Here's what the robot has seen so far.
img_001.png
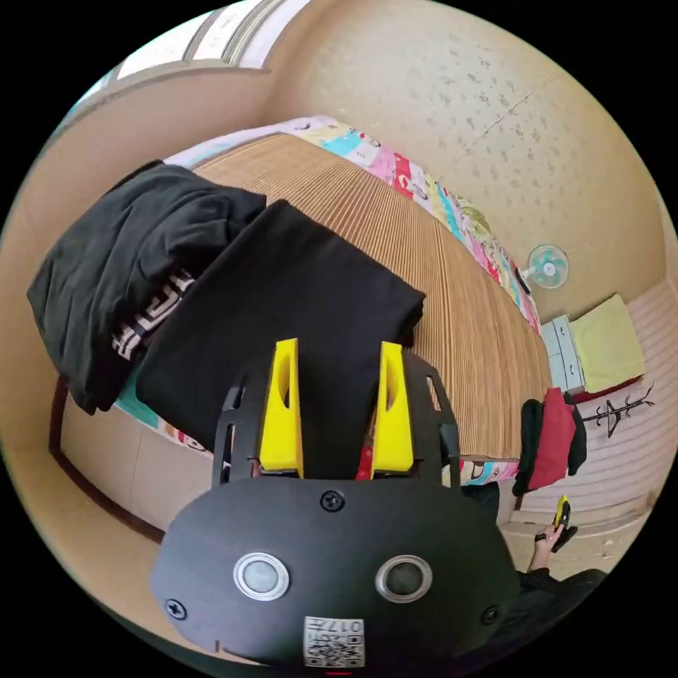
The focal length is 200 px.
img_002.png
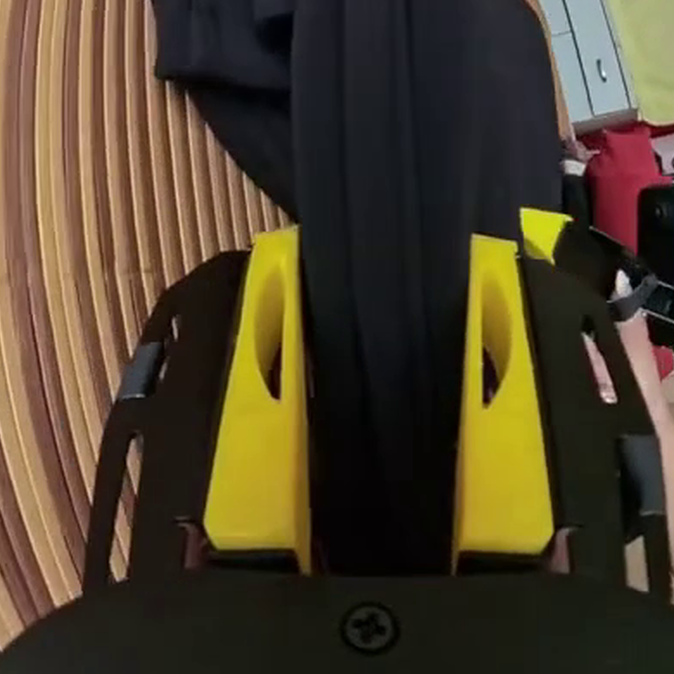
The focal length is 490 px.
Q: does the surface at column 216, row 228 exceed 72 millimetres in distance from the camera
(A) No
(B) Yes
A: B
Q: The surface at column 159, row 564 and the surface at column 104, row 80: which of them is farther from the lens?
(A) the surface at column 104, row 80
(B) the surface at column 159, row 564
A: A
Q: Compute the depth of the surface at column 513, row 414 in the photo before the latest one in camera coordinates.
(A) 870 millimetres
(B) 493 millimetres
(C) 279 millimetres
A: B
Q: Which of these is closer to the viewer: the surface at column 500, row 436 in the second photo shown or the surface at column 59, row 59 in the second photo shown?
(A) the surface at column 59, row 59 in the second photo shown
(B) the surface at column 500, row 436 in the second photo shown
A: B
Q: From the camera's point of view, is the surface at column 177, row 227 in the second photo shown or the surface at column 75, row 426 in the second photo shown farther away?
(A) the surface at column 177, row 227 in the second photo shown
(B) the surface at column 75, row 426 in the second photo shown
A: A
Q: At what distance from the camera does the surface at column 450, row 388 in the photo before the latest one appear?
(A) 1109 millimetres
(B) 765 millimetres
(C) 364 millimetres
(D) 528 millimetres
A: C
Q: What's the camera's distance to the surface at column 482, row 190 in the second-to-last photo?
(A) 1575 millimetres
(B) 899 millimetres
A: B
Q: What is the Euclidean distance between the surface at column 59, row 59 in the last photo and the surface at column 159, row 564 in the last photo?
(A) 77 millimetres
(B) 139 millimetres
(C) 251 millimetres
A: B
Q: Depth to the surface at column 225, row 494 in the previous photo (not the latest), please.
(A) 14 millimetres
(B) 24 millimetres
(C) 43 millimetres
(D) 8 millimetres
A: C
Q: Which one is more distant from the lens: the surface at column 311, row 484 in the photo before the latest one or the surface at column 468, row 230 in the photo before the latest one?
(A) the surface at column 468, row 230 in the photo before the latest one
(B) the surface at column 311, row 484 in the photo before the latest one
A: A
